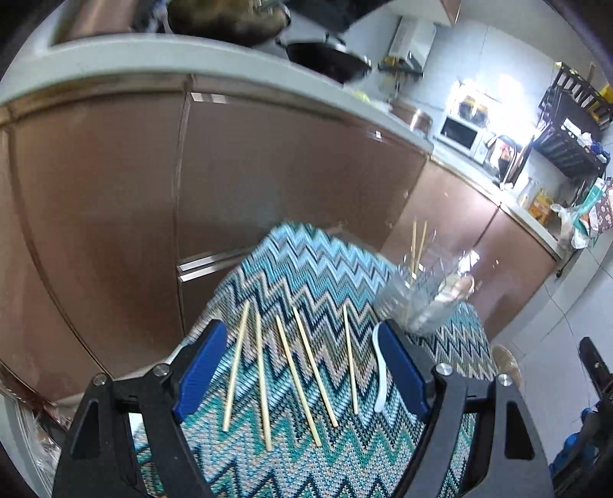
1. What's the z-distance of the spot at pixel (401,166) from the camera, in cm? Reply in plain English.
From where the picture was taken, the spot at pixel (401,166) is about 84.2 centimeters away.
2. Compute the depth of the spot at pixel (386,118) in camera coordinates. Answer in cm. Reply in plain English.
In this image, the depth of the spot at pixel (386,118) is roughly 54.7 centimeters.
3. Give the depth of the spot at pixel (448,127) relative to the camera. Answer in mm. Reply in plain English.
The spot at pixel (448,127) lies at roughly 1255 millimeters from the camera.
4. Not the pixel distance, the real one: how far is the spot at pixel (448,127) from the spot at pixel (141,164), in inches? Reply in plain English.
distance from the spot at pixel (448,127) to the spot at pixel (141,164) is roughly 71.1 inches
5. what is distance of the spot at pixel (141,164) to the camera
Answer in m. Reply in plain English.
The spot at pixel (141,164) has a depth from the camera of 0.241 meters.
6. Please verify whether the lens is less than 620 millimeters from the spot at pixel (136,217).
Yep.
